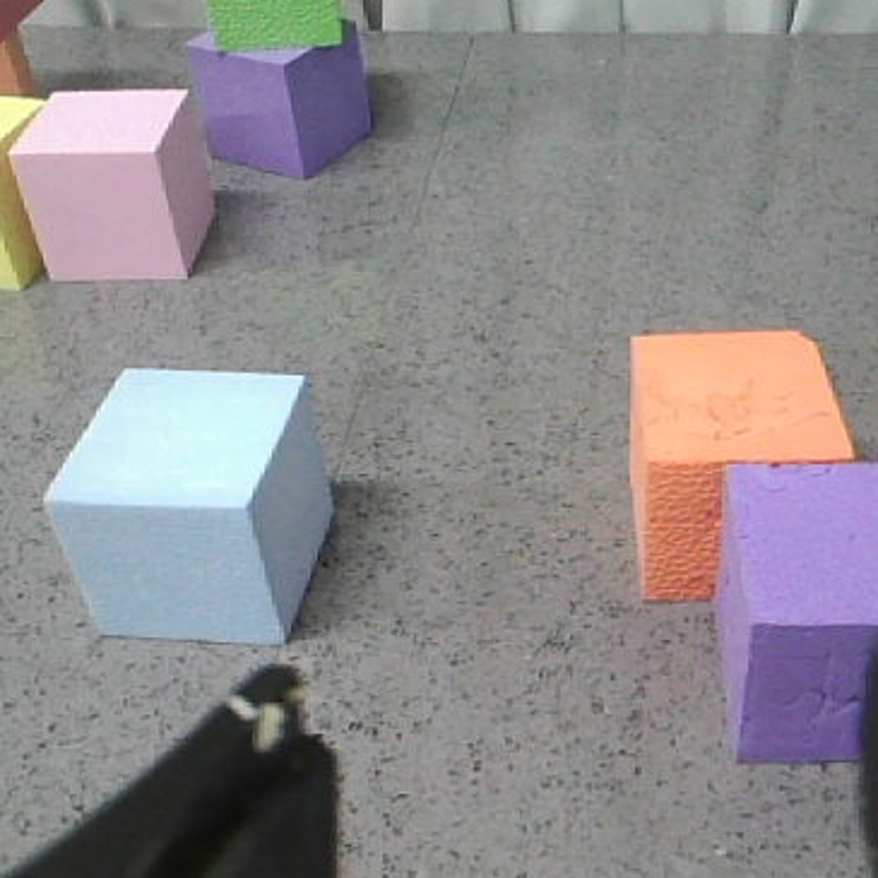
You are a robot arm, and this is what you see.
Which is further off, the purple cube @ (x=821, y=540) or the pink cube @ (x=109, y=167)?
The pink cube
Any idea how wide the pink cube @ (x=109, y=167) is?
83 mm
